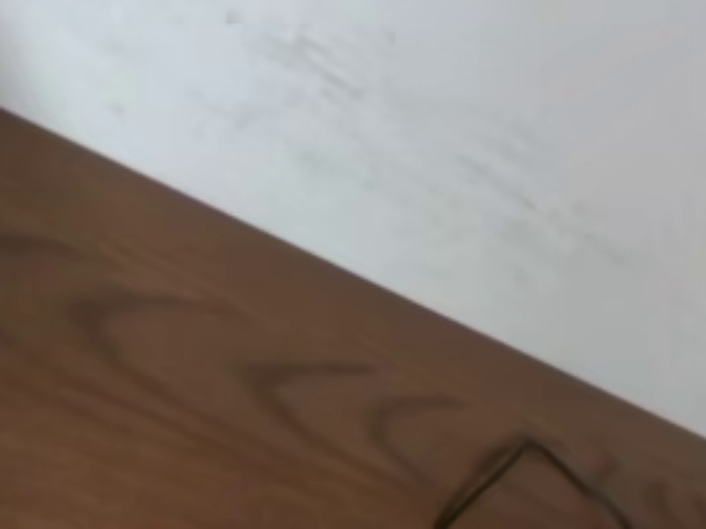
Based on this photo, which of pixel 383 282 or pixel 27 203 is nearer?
pixel 27 203

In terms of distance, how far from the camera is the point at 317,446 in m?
0.54

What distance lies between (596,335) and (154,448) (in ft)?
1.21

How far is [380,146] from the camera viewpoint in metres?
0.49

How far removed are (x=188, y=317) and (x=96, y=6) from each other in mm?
180

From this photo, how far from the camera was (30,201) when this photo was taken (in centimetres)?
48.1

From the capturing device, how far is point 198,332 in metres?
0.51

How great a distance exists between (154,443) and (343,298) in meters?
0.18

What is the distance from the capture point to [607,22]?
40.6 centimetres

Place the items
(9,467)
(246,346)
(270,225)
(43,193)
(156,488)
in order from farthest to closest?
(270,225)
(246,346)
(43,193)
(156,488)
(9,467)

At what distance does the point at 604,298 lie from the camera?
2.044 feet

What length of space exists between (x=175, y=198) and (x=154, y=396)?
13.1cm

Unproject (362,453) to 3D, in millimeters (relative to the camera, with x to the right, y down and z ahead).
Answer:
(7, 125, 557)

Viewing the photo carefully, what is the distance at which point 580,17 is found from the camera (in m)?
0.41

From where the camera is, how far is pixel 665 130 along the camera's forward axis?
0.47 m

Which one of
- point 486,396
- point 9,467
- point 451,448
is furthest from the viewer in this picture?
point 486,396

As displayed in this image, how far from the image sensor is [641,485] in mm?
744

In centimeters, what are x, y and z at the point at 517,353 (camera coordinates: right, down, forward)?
(13.7, 7.5, 70.2)

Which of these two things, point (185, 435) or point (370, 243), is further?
point (370, 243)

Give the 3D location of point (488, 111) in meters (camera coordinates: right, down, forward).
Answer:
(0.074, -0.081, 0.465)

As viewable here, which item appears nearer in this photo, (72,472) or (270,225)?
(72,472)

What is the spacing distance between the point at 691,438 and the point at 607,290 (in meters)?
0.31

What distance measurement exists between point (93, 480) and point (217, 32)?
23.3 centimetres
